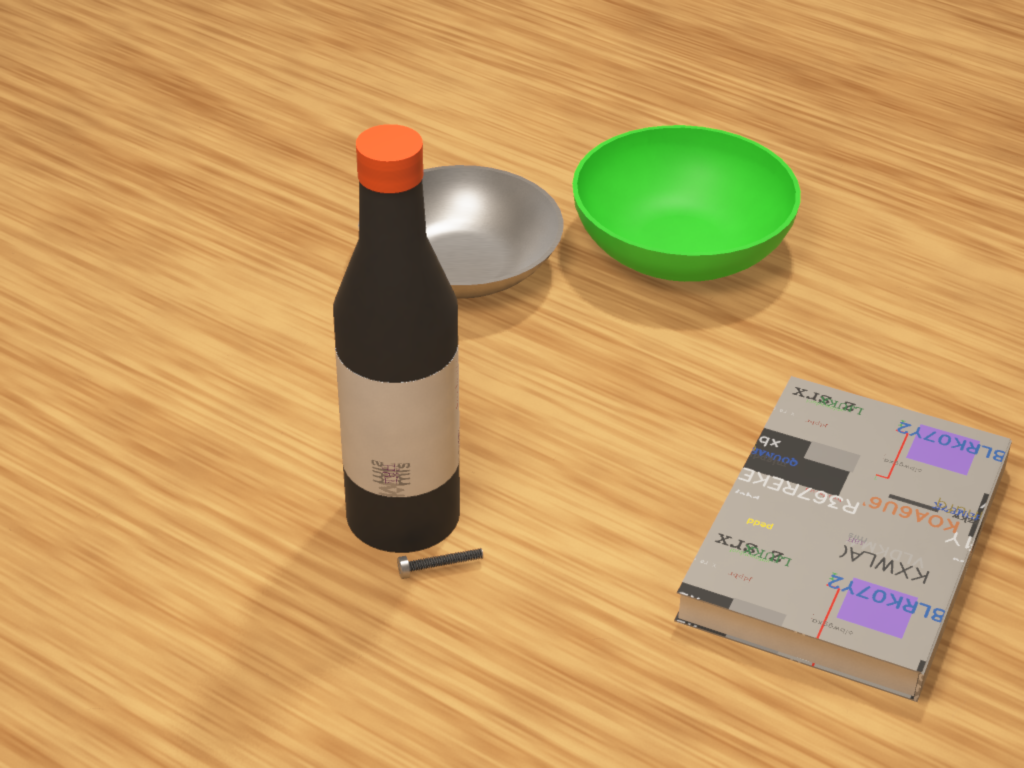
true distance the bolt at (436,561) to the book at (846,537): 208 millimeters
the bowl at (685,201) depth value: 1214 millimeters
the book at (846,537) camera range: 965 millimeters
